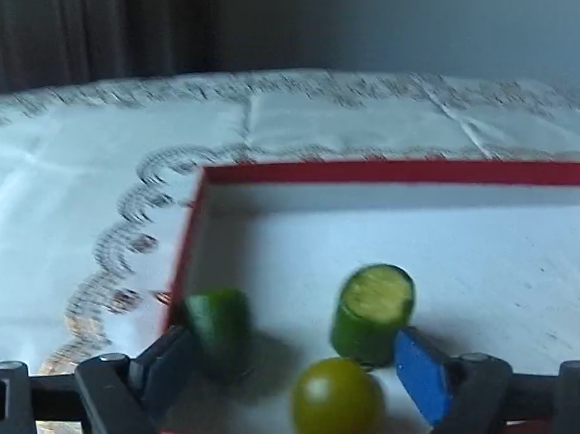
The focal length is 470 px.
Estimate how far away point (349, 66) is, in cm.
118.6
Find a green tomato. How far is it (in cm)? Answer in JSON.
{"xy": [335, 400], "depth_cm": 15.3}
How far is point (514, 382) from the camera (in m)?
0.089
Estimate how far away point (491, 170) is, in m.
0.300
